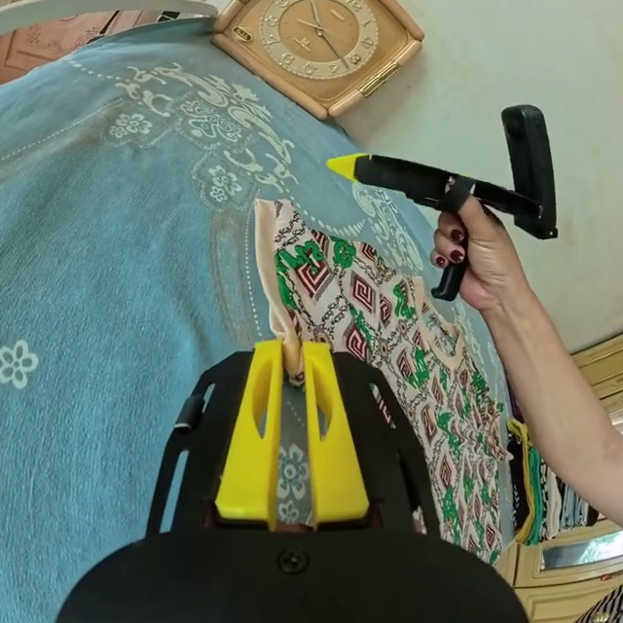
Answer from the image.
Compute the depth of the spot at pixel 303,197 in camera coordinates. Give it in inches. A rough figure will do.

14 inches

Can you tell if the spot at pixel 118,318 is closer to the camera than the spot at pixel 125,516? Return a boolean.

false

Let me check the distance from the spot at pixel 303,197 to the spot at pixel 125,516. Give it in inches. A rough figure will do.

15 inches

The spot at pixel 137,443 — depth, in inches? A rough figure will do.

5 inches

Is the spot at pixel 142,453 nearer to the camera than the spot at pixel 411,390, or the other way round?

the spot at pixel 142,453

